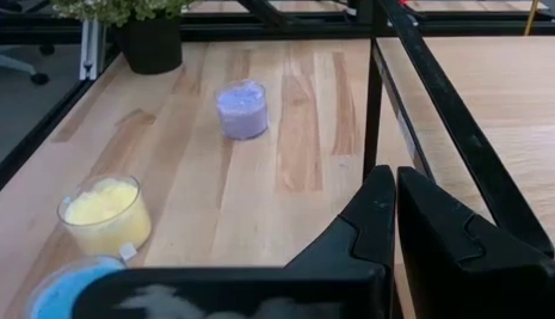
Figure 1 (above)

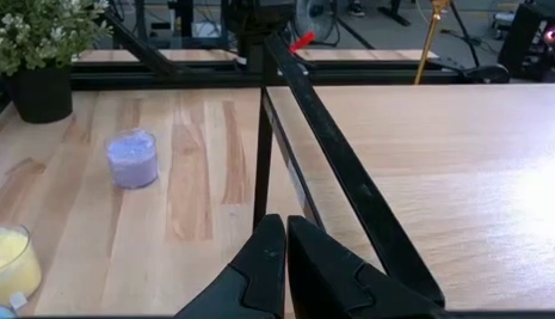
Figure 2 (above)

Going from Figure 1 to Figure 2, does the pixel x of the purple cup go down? yes
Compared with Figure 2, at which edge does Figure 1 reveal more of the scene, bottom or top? bottom
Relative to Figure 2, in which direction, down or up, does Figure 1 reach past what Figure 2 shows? down
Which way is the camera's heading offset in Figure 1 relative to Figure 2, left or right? left
